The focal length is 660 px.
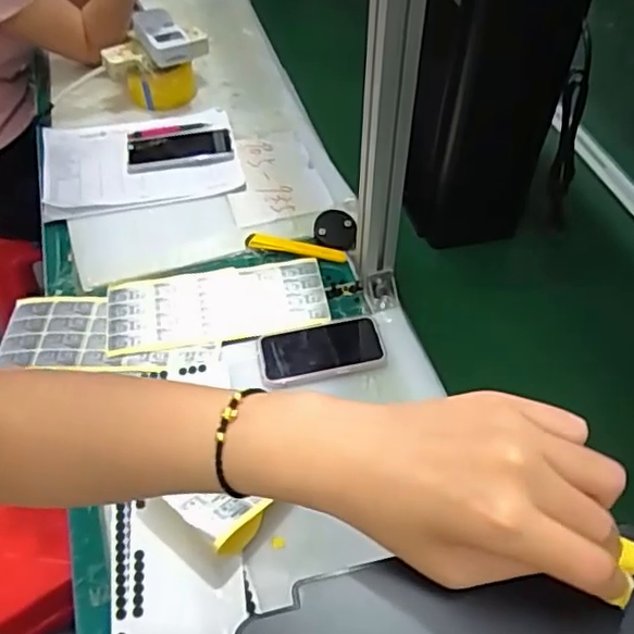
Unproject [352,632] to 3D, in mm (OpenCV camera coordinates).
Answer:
(15, 135, 270)

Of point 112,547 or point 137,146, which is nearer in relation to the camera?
point 112,547

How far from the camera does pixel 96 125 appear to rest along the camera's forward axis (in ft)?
3.677

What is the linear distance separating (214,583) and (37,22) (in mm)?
948

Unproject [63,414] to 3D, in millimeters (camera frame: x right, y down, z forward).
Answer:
(-127, 51, 333)

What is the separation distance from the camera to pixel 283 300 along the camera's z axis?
863 millimetres

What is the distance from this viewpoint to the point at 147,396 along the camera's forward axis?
0.333 meters

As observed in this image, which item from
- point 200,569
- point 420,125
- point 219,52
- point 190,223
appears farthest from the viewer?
point 219,52

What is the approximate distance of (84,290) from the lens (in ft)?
2.912

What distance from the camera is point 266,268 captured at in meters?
0.901

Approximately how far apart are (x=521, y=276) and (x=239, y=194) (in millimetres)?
427

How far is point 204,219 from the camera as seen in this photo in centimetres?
96.9

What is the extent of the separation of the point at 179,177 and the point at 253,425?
0.800 metres

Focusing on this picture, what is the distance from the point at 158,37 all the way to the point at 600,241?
74.7 centimetres

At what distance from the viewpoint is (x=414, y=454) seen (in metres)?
0.262

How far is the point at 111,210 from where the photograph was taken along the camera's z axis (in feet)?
3.228

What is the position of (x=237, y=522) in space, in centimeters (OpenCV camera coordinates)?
(-7.5, 19.8, 61.7)

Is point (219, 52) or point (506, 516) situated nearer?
point (506, 516)

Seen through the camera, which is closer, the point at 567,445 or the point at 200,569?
the point at 567,445

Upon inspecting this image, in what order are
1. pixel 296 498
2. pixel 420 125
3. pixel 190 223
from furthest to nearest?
pixel 190 223, pixel 420 125, pixel 296 498

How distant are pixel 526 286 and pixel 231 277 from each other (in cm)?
40.9

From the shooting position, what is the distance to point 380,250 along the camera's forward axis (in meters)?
0.863

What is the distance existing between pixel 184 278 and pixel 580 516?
0.712 metres
